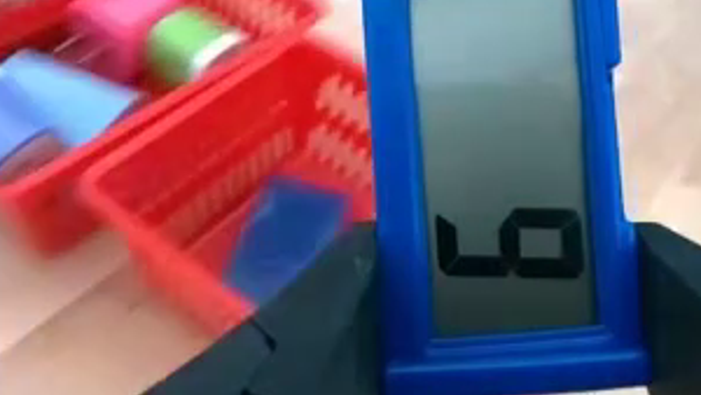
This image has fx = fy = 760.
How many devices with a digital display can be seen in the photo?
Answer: There is one device with a digital display.
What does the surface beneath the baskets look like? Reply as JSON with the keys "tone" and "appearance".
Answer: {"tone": "light", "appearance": "wood-like"}
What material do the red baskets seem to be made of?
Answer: Plastic
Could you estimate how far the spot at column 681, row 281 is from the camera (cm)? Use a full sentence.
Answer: Relative to the camera, the spot at column 681, row 281 sits at a depth of 8.2 centimetres.
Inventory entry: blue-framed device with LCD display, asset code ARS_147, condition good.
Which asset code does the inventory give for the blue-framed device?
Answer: ARS_147
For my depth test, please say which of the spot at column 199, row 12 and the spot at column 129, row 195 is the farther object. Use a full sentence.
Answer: Measured from the camera, the farther of the spot at column 199, row 12 and the spot at column 129, row 195 is the spot at column 199, row 12.
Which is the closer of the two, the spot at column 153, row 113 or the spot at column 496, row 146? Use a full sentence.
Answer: Weighing the spot at column 153, row 113 against the spot at column 496, row 146 for camera distance, the nearer is the spot at column 496, row 146.
